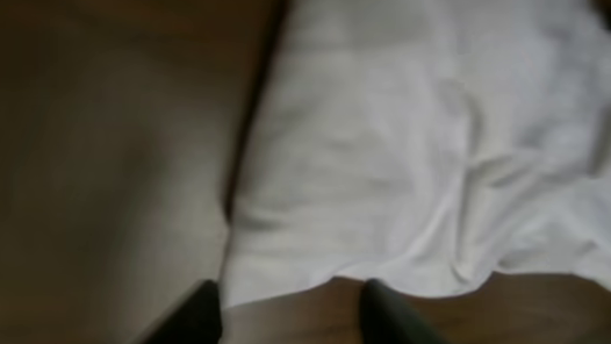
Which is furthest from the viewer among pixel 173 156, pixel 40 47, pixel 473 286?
pixel 473 286

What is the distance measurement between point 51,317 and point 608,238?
387mm

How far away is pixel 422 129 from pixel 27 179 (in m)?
0.216

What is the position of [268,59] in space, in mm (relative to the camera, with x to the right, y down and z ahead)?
(-18, -55, 185)

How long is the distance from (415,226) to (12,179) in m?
0.235

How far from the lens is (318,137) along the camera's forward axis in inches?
8.32

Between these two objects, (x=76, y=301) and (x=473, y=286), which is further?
(x=473, y=286)

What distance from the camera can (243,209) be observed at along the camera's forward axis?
22.4 cm

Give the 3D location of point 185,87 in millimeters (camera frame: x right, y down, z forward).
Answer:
(-59, -41, 182)

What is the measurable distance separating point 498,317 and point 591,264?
8.6cm

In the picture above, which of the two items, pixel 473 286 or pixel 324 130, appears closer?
pixel 324 130

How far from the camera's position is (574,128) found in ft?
0.765

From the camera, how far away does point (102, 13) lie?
15.9 cm

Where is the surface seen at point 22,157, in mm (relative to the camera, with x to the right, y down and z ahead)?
(-141, -7, 181)

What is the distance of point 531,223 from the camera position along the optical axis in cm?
26.0

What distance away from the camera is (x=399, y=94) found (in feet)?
0.685

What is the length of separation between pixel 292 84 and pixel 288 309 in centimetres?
16.6

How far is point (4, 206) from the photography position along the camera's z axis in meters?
0.191

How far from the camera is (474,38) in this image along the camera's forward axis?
0.657 ft

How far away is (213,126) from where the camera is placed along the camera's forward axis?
0.195m

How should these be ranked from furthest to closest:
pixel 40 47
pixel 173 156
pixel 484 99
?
pixel 484 99
pixel 173 156
pixel 40 47

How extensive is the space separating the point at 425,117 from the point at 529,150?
0.243 feet

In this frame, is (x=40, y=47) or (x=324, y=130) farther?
(x=324, y=130)
